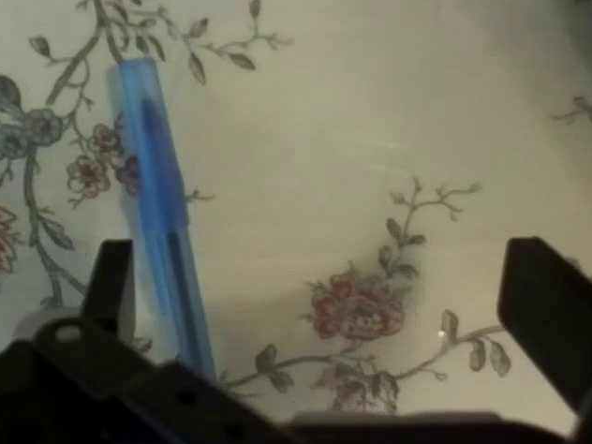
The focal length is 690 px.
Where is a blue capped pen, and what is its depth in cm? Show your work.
Position in the image: (156, 180)
Edges: (141, 225), (187, 217)
Apparent span = sqrt((187 - 141)^2 + (225 - 217)^2) = 47 px
True span ≈ 1.2 cm
Depth = focal length * true span / apparent span = 690 * 1.2 / 47 = 17.6 cm
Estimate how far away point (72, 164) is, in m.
0.17
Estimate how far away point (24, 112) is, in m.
0.16
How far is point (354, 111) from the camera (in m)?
0.17
